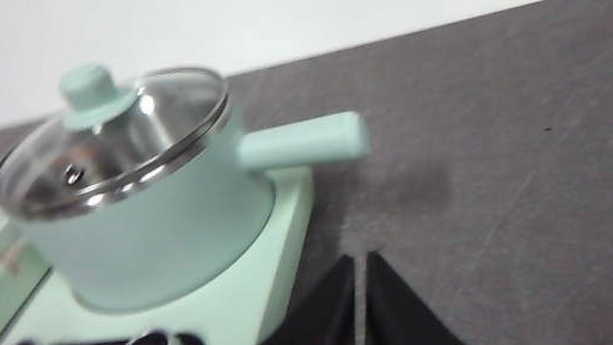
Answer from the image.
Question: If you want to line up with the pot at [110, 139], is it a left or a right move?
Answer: Left, no doubt.

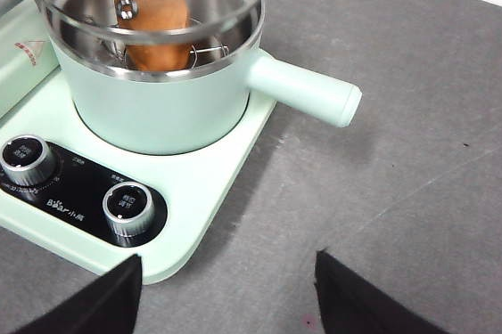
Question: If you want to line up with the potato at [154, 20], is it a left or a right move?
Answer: Left, no doubt.

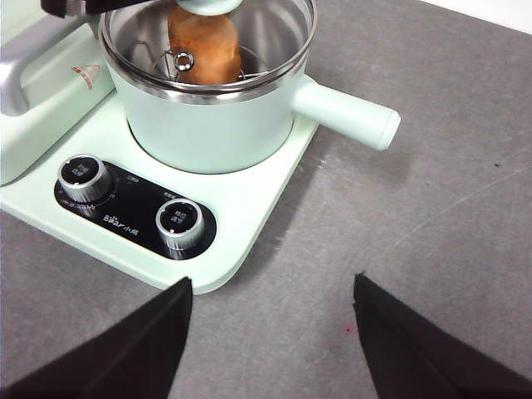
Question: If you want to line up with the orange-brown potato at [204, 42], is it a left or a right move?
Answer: Left, no doubt.

